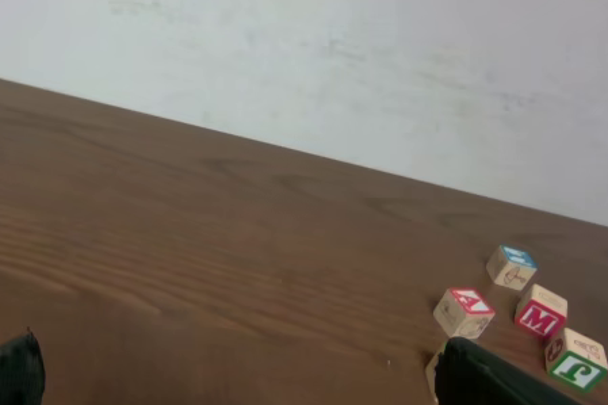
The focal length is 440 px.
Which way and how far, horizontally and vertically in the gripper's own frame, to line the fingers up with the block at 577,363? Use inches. Right 10.2 inches, down 7.3 inches
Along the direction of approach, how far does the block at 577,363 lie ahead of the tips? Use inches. 7.0 inches
